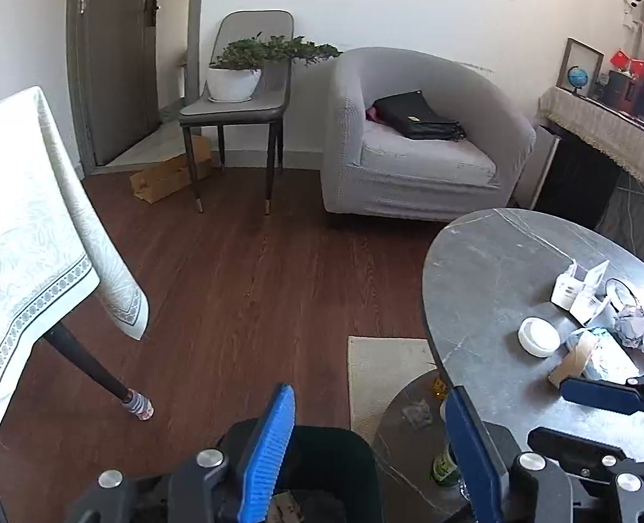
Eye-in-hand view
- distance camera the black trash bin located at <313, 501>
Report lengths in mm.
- 575 mm.
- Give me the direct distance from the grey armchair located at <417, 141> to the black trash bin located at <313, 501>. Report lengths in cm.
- 114.6 cm.
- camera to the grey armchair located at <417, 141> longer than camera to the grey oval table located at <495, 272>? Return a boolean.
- True
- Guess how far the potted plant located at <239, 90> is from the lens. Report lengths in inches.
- 48.9 in.
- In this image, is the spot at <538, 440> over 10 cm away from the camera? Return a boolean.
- True
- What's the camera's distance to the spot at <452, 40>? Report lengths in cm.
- 132.9 cm.
